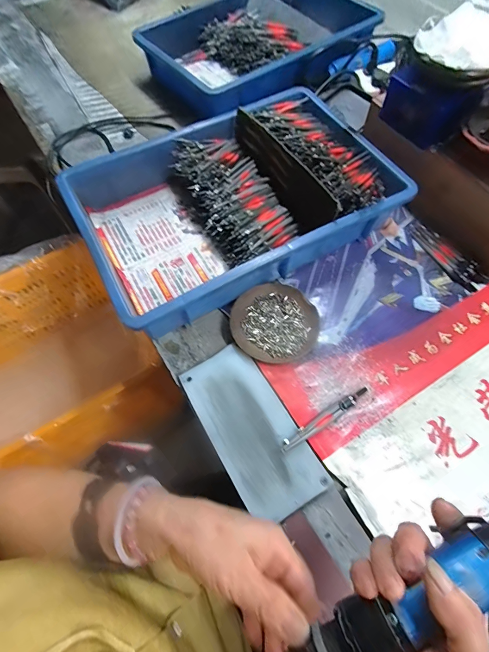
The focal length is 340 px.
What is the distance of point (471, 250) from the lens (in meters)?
0.513

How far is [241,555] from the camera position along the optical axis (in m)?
0.246

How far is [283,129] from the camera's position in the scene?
0.520 m

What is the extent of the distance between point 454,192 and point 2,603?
65.8cm

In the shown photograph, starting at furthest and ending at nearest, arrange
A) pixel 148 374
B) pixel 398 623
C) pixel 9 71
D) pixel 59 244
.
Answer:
pixel 9 71, pixel 59 244, pixel 148 374, pixel 398 623

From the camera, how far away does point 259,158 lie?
542 mm

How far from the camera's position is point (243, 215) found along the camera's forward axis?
0.481 metres

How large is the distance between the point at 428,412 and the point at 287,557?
0.839 ft

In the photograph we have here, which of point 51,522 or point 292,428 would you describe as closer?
point 51,522

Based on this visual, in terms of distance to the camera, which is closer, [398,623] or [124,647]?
[398,623]

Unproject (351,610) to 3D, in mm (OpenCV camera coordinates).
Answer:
(71, 190, 228)

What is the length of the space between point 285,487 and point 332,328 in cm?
20.9

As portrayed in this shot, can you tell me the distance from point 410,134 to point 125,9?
872 mm

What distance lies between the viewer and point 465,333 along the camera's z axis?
1.515 feet

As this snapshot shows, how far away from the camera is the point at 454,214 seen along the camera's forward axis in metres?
0.516

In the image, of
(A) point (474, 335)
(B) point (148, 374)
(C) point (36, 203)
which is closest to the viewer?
(A) point (474, 335)

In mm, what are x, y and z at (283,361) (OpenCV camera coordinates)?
(49, 45, 433)

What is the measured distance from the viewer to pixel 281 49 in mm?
676

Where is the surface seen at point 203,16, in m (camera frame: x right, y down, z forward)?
(-0.091, -0.681, 0.749)

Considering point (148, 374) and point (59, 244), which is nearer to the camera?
point (148, 374)

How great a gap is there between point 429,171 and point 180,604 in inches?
25.25

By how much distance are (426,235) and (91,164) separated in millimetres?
520

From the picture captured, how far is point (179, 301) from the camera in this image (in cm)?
39.0
